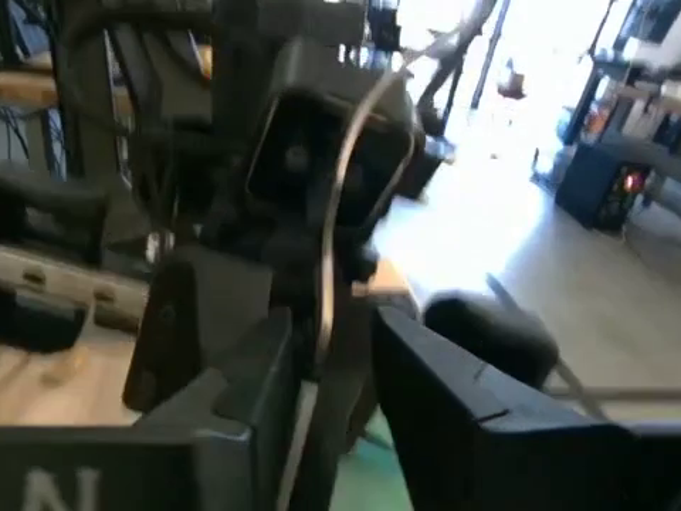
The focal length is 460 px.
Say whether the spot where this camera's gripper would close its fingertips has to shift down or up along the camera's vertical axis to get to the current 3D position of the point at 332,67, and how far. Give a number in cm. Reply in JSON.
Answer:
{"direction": "up", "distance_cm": 7.5}

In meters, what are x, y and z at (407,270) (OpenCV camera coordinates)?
(0.344, 0.077, 2.466)

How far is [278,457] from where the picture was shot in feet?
0.252

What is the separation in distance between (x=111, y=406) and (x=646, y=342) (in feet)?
8.017

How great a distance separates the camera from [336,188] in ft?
0.461

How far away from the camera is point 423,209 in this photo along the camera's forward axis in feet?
10.534

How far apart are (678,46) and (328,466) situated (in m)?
4.316

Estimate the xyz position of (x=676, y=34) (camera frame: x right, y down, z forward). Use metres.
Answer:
(2.309, -1.527, 3.385)

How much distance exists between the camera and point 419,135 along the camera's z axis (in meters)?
0.138

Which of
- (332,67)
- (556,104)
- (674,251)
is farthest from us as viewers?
(556,104)

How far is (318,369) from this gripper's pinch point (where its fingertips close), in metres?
0.015

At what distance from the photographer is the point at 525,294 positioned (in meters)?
2.444

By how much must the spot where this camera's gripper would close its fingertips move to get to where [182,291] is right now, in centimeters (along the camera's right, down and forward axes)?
(-4.1, -0.8, 0.6)

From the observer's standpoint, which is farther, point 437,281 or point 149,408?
point 437,281

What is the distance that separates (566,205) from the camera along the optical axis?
135.83 inches

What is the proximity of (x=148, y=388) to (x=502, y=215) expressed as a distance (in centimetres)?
341.3

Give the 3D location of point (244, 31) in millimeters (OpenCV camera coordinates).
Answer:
(-37, -87, 176)

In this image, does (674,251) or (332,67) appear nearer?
(332,67)

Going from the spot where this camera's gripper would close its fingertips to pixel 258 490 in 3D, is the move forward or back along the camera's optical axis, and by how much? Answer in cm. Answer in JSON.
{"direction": "back", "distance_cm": 5.1}

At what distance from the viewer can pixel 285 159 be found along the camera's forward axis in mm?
140

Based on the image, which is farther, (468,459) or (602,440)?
(468,459)

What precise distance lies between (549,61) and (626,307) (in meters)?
2.554

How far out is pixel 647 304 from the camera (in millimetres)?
2558

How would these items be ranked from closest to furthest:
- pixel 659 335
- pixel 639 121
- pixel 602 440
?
pixel 602 440 < pixel 659 335 < pixel 639 121

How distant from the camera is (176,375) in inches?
4.88

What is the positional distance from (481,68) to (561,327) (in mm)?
3057

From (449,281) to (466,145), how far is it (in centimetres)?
251.3
